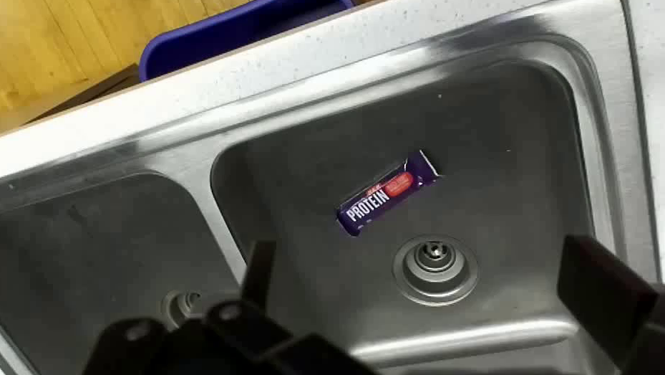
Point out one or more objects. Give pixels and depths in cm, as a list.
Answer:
- blue bin (231, 31): 84.5 cm

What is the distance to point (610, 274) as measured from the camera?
0.132 meters

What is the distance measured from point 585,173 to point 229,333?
0.457 m

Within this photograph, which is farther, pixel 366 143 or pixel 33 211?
pixel 33 211

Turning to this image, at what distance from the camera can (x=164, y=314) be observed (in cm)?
81.7

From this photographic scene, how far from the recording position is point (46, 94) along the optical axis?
1.491m

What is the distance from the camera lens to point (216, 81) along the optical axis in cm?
49.0

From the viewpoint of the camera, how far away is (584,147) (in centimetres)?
47.0

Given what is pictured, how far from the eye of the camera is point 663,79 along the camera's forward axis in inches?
17.06

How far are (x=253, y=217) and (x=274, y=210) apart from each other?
0.057 m

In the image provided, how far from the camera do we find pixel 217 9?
131.9 centimetres

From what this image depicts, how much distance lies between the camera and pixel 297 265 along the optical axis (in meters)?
0.705

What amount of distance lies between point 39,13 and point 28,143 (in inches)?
40.64

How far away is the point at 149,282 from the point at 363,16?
1.785 ft

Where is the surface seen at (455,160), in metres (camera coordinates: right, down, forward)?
(0.146, -0.032, 0.627)

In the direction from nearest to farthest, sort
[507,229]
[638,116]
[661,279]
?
1. [638,116]
2. [661,279]
3. [507,229]

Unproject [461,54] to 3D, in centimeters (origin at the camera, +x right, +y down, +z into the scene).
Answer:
(10.9, -11.2, 44.6)

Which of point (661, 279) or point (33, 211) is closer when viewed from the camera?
point (661, 279)
